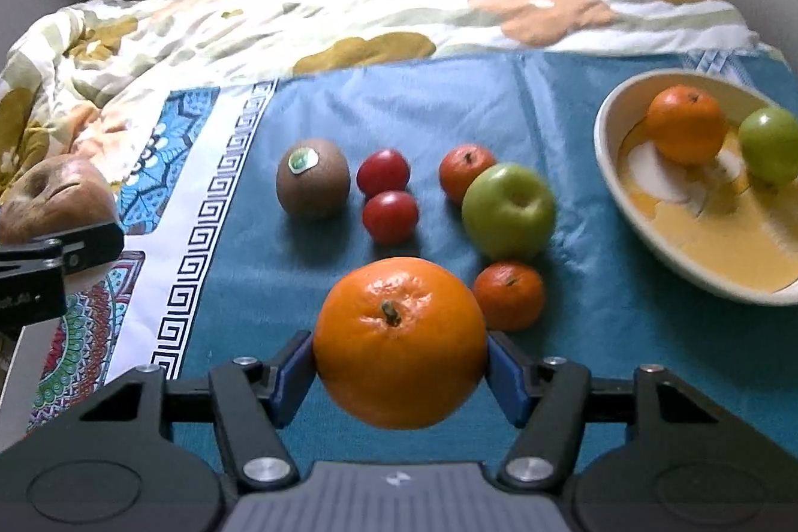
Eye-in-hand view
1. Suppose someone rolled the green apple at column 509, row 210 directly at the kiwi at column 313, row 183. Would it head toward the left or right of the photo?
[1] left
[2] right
[1] left
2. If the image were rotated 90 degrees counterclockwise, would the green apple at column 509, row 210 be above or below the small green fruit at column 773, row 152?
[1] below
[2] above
[1] below
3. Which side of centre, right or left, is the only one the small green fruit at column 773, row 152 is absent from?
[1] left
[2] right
[1] left
